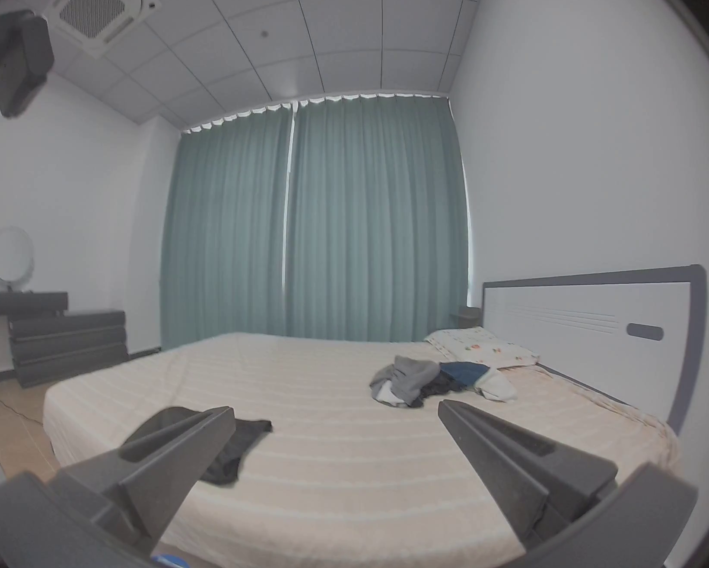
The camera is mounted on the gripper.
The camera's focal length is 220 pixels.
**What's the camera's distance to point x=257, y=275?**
2.03m.

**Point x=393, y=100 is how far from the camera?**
2.04m.

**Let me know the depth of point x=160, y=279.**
2.07m.

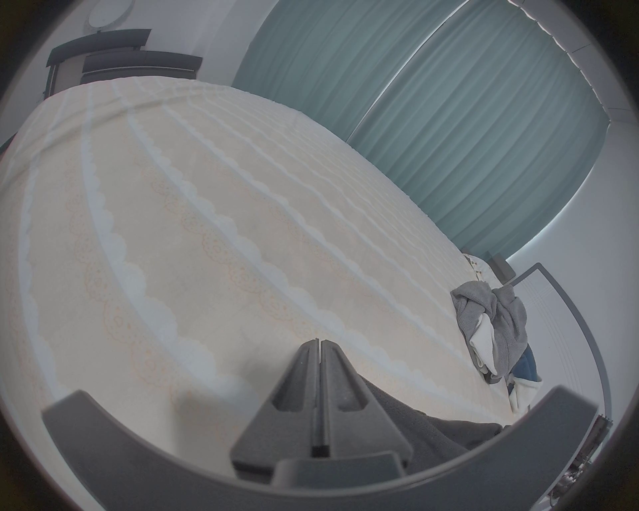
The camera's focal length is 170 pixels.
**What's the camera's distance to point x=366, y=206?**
0.34m.

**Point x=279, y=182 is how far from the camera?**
0.21m.

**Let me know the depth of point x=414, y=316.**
0.20m.

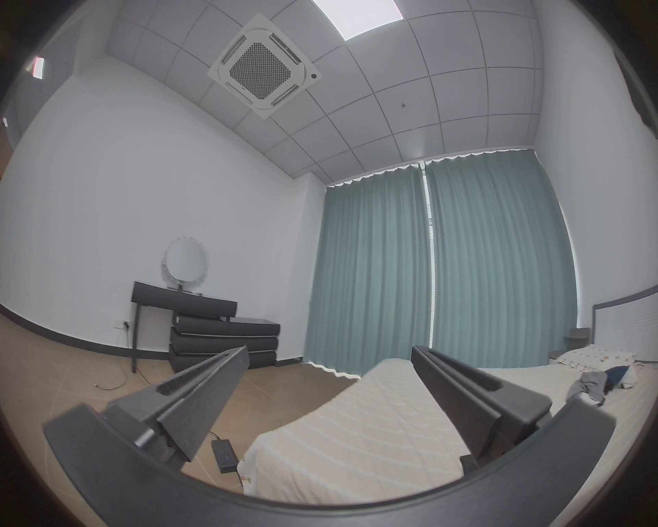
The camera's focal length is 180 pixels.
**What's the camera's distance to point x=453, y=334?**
1.49m.

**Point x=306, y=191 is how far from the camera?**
2.64m.

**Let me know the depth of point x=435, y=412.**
0.53m.

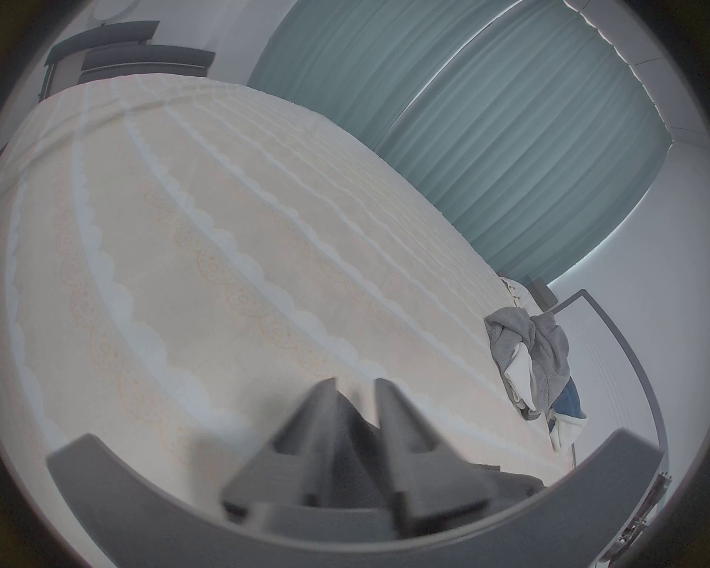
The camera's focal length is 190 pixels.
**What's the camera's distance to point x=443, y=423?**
0.14m.

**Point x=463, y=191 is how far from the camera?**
1.14m.

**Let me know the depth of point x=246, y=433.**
0.07m.

